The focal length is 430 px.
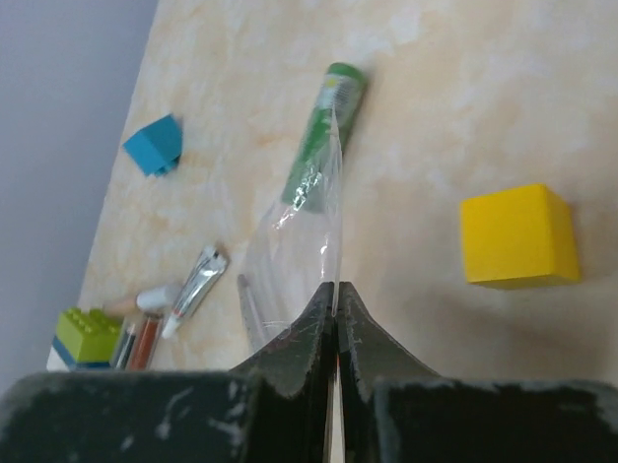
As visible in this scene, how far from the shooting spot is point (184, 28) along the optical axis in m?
0.371

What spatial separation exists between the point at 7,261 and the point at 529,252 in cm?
48.9

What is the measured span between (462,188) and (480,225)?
37mm

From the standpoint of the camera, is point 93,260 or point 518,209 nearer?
point 518,209

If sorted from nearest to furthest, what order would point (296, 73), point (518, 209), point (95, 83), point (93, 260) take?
point (518, 209) → point (296, 73) → point (93, 260) → point (95, 83)

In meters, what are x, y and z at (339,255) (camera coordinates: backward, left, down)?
(-0.186, -0.014, 0.010)

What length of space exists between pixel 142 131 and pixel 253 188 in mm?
115

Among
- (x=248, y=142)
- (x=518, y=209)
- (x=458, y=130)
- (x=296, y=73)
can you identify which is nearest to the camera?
(x=518, y=209)

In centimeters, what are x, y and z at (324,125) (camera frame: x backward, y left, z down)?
(-19.1, -0.7, -4.7)

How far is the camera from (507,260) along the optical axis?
110 mm

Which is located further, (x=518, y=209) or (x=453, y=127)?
(x=453, y=127)

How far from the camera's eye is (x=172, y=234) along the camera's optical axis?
1.030 ft

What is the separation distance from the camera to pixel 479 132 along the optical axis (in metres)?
0.151

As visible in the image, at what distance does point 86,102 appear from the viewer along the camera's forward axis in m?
0.460

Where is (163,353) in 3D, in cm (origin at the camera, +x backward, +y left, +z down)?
(-29.1, 9.6, 8.0)

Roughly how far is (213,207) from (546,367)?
0.214 m

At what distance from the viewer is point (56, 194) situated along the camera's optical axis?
45.8 cm

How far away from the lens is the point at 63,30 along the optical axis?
439 mm

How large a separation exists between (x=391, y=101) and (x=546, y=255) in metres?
0.106

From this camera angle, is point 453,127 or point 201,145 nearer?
point 453,127

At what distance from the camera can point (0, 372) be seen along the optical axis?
45.7cm

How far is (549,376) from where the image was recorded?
11.9 cm

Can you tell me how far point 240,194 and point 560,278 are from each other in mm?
188
